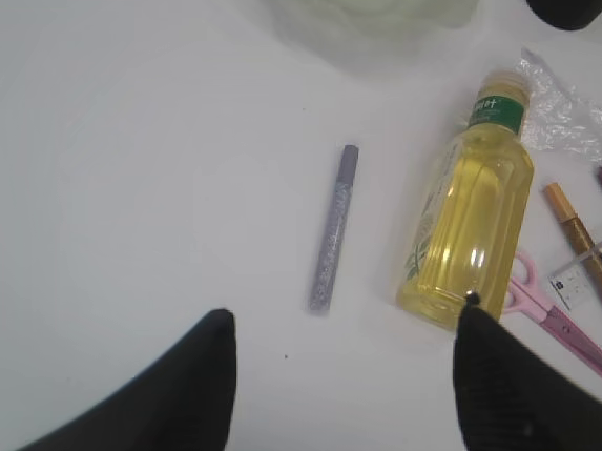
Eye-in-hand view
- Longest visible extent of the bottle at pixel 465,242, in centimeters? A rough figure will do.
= 20
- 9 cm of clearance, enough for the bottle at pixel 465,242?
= yes
